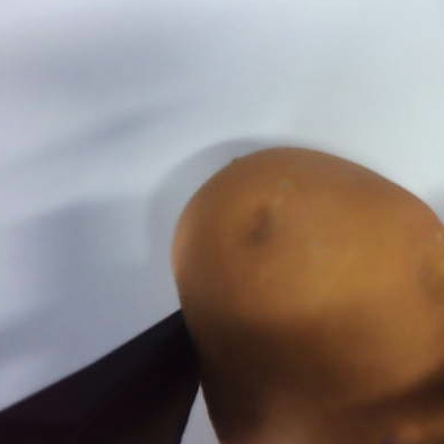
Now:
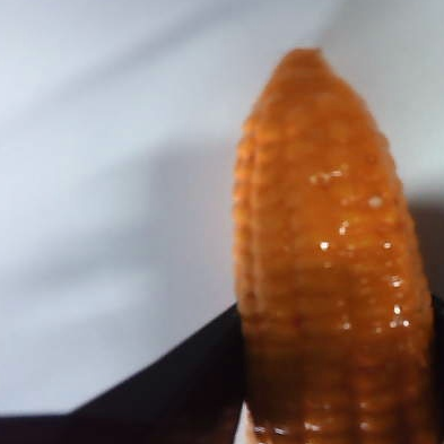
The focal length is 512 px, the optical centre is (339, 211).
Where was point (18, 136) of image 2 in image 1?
out of view
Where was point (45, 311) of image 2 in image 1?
out of view
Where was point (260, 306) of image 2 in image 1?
moved
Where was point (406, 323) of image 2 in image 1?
moved
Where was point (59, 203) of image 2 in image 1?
out of view
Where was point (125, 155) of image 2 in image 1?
out of view
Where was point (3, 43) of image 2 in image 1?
out of view
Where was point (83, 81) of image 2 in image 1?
out of view
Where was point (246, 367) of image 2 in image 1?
on the gripper
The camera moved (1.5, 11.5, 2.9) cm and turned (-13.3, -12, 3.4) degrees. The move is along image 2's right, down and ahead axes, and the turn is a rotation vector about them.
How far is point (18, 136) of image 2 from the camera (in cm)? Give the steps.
Match in image 1: out of view, so can't triangulate
Estimated depth ≈ 14.8 cm
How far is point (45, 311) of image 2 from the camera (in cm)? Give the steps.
Match in image 1: out of view, so can't triangulate
Estimated depth ≈ 15.4 cm
